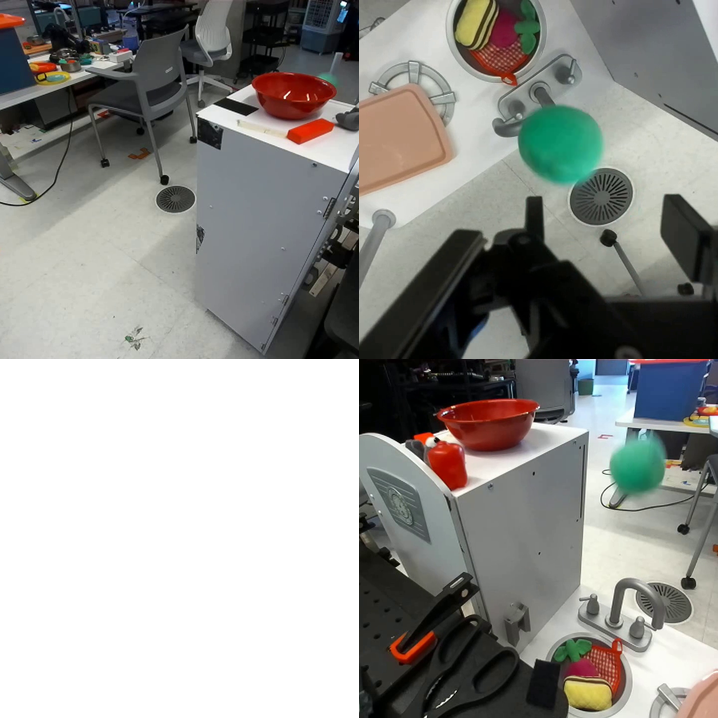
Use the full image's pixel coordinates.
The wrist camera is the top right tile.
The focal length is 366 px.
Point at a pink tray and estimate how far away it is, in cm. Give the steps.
Location: (375, 142)
Edges: (360, 102), (393, 184)
Size in the image = √((393 − 360)² + (184 − 102)²) = 88 px
Actual size ≈ 14.9 cm
Depth = focal length × actual size / size in the image = 366 × 14.9 / 88 = 62.0 cm
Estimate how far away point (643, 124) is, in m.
1.141
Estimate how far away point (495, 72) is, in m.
0.626
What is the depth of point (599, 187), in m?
1.219
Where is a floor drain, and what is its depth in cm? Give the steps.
Location: (600, 198)
Edges: (575, 217), (629, 178)
Size in the image = √((629 − 575)² + (217 − 178)²) = 67 px
Actual size ≈ 22.4 cm
Depth = focal length × actual size / size in the image = 366 × 22.4 / 67 = 122.4 cm
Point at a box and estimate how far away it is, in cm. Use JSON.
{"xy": [661, 69], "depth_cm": 39.2}
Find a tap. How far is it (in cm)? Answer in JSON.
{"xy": [543, 93], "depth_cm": 60.4}
